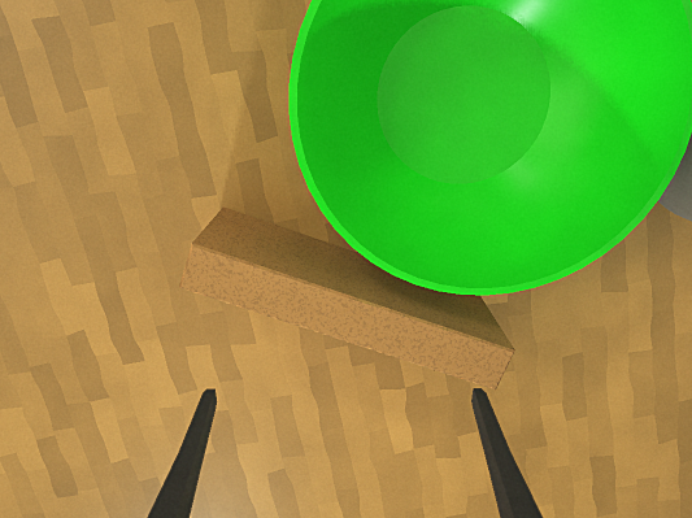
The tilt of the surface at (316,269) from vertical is 0 deg.
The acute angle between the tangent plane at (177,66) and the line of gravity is 90 deg.
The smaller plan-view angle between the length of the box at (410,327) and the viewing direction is 68 deg.
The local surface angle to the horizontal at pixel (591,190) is 57 deg.
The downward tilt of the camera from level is 71 deg.
